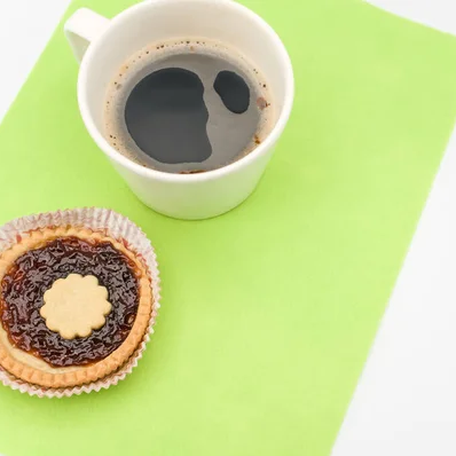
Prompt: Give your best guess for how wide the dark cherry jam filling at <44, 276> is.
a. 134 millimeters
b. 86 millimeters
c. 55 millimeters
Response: c. 55 millimeters

